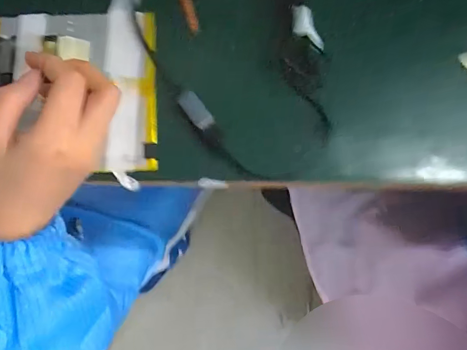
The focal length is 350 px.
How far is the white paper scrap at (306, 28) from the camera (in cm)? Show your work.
Opposite edges: (302, 4), (320, 52)
Actual size ≈ 3.9 cm
Size in the image = √((320 − 302)² + (52 − 4)²) = 51 px
Depth = focal length × actual size / size in the image = 350 × 3.9 / 51 = 26.8 cm
